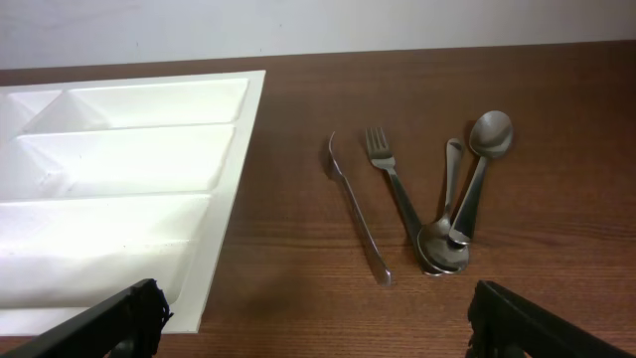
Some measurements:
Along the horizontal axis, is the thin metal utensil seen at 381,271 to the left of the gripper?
Nope
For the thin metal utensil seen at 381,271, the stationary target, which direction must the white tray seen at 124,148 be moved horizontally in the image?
right
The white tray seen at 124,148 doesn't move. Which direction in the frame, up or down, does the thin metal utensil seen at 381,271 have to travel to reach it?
up
